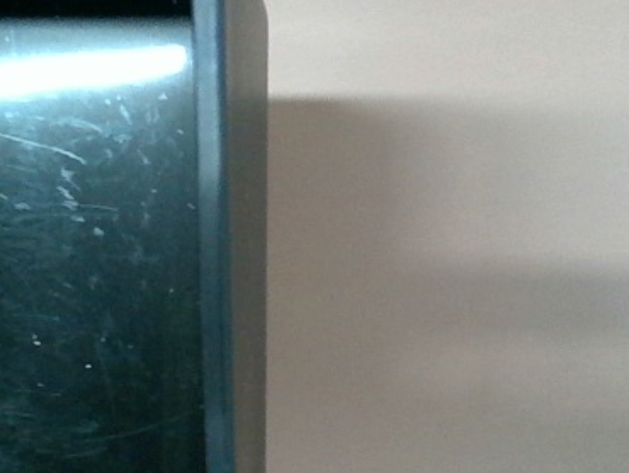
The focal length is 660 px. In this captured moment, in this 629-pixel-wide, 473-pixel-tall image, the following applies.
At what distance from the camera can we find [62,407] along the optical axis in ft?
0.674

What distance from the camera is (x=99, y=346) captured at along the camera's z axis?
0.203 meters

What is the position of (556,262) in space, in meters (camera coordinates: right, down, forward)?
(0.107, 0.012, 0.296)

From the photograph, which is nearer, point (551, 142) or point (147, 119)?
point (147, 119)

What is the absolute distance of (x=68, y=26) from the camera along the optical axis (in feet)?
0.633

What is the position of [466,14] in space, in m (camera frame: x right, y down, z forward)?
(0.064, -0.092, 0.288)

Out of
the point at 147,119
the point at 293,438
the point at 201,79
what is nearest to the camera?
the point at 201,79

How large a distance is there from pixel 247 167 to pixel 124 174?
85 mm

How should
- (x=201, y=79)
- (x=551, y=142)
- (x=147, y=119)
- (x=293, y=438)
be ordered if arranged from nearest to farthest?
(x=201, y=79) < (x=147, y=119) < (x=551, y=142) < (x=293, y=438)

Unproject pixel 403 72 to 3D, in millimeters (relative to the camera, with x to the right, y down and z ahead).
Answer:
(38, -70, 293)

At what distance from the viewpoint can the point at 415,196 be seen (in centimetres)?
29.8

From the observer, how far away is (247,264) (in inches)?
4.82

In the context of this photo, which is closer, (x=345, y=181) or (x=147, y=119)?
(x=147, y=119)

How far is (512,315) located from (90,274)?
0.188 meters

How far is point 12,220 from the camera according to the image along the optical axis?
0.657ft

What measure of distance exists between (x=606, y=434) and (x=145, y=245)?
0.231m

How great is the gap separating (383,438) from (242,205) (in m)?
0.224

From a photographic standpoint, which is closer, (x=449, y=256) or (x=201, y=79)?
(x=201, y=79)

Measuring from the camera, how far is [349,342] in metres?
0.307

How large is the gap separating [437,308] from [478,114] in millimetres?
87

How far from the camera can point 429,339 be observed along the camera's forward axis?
30.4 centimetres

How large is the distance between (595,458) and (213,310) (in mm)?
267

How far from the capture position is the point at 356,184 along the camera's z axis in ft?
0.984
